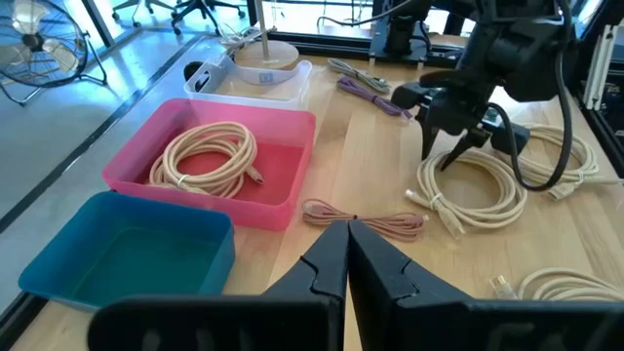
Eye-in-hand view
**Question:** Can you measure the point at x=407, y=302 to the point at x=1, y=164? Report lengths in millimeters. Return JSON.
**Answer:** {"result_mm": 2438}

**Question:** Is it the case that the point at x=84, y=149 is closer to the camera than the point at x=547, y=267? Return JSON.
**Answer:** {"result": false}

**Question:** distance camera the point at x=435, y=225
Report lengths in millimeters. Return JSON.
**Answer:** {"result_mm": 426}

